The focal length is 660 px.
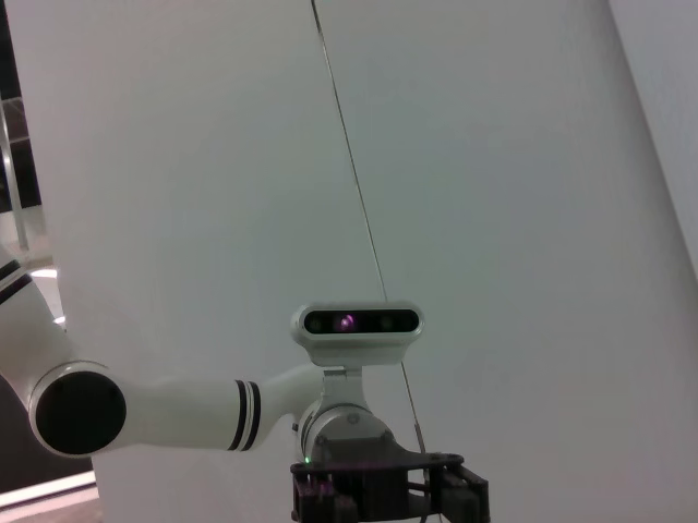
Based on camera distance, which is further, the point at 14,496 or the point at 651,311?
the point at 14,496

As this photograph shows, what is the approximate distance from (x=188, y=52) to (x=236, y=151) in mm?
137

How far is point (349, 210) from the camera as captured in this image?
0.777 m

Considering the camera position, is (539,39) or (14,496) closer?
(539,39)

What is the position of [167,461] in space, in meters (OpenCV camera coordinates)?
(-0.204, 0.214, 0.718)

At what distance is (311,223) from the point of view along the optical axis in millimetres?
773

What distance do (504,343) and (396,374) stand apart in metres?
0.129

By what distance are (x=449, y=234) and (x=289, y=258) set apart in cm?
18.9

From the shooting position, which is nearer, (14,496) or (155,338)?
(155,338)

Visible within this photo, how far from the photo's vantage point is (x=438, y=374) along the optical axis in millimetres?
757

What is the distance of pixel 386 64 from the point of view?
797 millimetres

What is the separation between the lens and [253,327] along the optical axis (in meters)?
0.751

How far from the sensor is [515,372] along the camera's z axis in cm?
75.9

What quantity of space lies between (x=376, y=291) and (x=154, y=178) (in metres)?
0.291

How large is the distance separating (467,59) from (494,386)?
386 mm

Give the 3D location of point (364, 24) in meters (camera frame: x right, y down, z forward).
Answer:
(0.010, -0.290, 0.805)

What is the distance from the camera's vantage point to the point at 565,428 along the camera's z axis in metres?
0.755

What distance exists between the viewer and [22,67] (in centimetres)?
78.8

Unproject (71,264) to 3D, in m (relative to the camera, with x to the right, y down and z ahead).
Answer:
(-0.319, 0.001, 0.746)

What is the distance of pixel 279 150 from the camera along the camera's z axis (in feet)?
2.579

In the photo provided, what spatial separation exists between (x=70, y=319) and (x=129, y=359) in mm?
78
